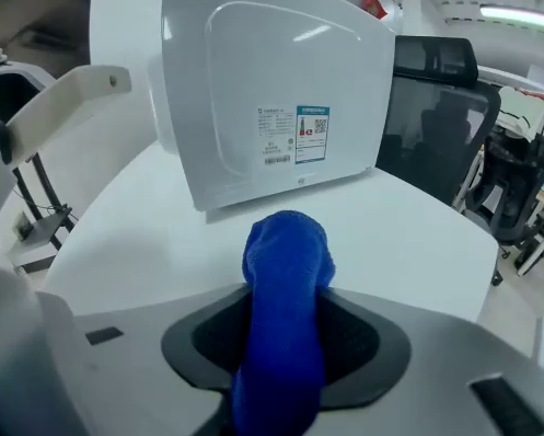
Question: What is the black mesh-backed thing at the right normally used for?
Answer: Sitting on

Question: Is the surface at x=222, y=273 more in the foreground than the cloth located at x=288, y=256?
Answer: No.

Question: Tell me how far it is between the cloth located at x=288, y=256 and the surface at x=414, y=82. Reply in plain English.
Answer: Roughly 29.1 in.

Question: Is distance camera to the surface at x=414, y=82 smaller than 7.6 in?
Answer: No.

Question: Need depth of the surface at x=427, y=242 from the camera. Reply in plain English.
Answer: It's roughly 5.7 in from the lens.

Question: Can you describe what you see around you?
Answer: A bunched-up piece of blue fabric is in front of me, between dark gripper parts. Behind it is a white table with a large white box-shaped object on it that has printed labels on its side. A black mesh-backed office chair and other furniture are in the background.

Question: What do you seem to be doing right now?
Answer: Holding or handling a blue cloth

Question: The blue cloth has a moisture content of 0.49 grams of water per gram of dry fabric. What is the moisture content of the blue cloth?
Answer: The blue cloth's moisture content is 0.49 grams of water per gram of dry fabric.

